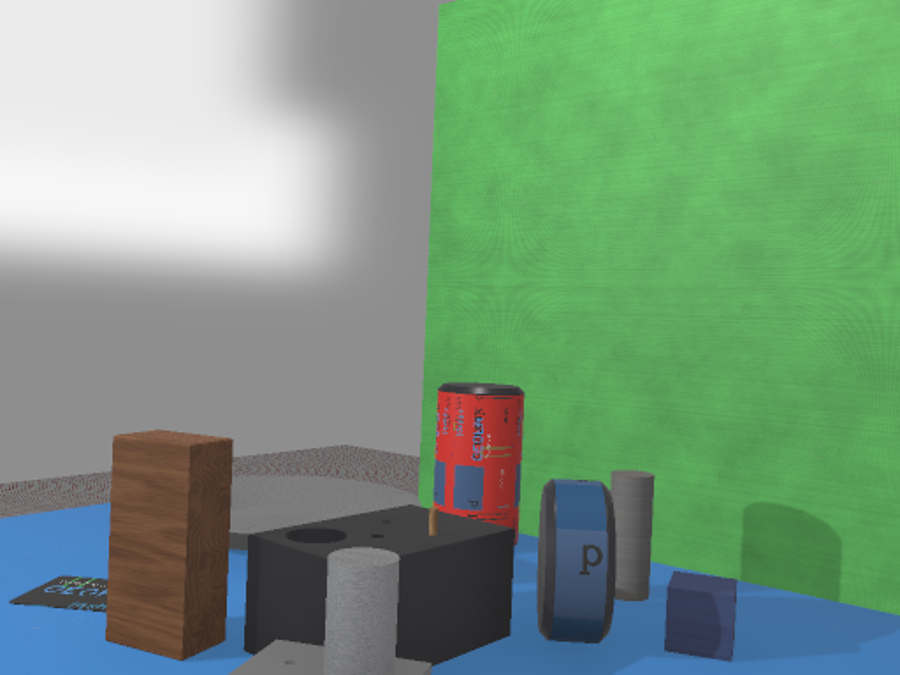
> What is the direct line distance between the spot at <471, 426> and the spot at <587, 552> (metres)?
0.211
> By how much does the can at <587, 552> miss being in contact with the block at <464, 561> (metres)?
0.015
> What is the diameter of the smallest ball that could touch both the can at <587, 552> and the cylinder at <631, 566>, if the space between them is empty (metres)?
0.037
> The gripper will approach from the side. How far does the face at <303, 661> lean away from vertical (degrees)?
89
